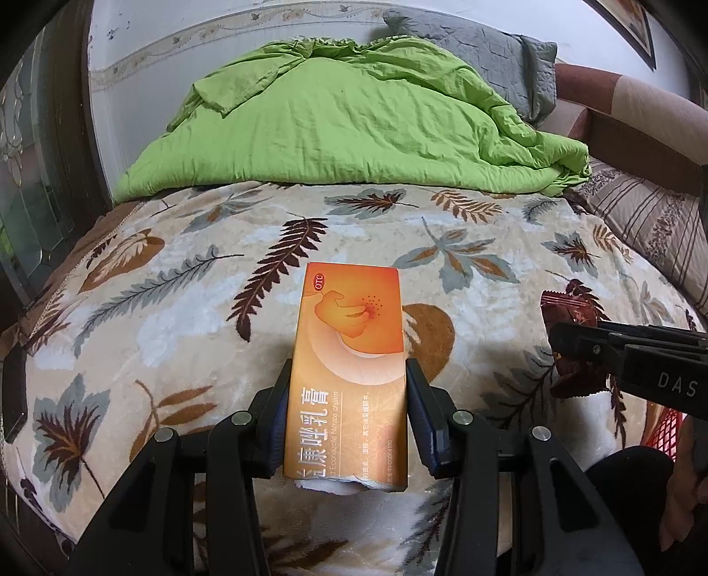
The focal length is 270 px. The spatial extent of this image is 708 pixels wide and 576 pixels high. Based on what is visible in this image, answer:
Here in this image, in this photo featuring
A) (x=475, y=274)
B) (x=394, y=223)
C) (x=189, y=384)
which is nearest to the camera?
(x=189, y=384)

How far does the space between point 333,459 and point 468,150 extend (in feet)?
2.364

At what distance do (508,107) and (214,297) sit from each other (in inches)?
32.89

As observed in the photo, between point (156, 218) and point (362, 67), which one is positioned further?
point (362, 67)

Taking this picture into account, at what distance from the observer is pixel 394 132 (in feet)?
1.758

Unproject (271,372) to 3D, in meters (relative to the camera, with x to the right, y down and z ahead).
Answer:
(-0.058, 0.055, 0.184)

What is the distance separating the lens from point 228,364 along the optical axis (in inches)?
7.28

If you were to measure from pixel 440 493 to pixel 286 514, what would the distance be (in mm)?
90

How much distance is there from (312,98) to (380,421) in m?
0.646

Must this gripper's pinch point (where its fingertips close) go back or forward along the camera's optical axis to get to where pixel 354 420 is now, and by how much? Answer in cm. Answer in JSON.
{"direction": "back", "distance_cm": 4.0}

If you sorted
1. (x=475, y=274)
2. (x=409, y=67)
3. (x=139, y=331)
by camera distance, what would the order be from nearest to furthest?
(x=139, y=331) → (x=475, y=274) → (x=409, y=67)

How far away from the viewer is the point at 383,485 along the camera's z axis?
0.077m

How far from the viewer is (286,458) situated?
0.257ft

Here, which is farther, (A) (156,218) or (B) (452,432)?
(A) (156,218)

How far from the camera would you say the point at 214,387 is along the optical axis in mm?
168

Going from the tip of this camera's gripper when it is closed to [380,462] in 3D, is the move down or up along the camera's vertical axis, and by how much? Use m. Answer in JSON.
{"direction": "down", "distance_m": 0.024}

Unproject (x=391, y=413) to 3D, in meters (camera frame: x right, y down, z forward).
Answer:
(0.015, 0.044, 0.094)

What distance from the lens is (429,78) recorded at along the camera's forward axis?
56.1 cm

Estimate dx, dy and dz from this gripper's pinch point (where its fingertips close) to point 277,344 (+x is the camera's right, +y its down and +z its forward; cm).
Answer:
(-5.8, 0.3, 7.3)

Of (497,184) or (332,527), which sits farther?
(497,184)

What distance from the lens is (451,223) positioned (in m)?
0.384

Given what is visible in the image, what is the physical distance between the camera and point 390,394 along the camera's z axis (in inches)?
3.86

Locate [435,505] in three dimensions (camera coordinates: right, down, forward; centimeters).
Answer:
(4.8, 12.3, 11.8)

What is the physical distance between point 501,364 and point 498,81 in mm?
964

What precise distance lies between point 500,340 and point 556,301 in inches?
2.99

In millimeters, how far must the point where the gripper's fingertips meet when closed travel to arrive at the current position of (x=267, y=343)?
99

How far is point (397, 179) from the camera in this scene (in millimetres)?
507
